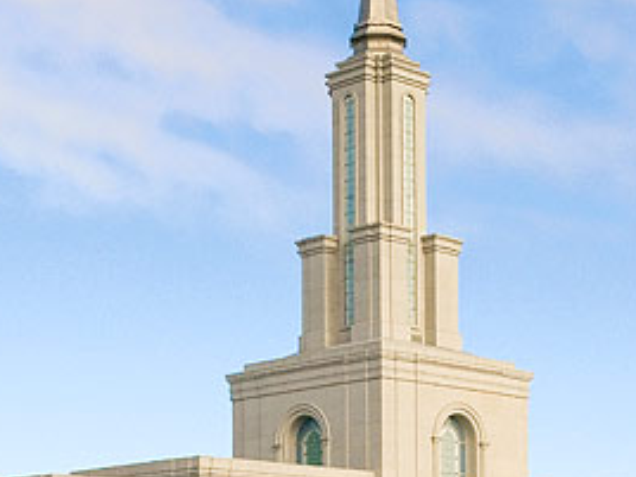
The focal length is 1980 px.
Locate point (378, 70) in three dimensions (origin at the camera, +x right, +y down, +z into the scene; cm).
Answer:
(174, -482, 5671)

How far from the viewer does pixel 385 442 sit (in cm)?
5398

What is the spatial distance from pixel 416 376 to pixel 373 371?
135cm

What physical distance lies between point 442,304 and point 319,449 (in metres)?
5.43

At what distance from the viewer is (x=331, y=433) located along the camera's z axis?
2182 inches

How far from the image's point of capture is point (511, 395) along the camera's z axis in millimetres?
57372

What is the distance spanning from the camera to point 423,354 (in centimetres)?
5504

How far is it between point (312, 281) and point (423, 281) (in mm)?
3232

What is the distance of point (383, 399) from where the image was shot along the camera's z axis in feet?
177

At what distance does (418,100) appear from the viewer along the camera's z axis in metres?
57.2

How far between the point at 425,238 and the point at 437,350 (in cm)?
322

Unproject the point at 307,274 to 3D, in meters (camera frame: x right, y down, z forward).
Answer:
(-0.30, 1.03, 57.05)

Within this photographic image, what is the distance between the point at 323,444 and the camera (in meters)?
55.7

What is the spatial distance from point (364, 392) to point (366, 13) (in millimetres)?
11429

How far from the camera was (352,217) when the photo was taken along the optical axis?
2226 inches

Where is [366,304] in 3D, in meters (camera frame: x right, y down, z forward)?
(1.37, 1.87, 55.49)

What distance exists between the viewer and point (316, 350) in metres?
56.7
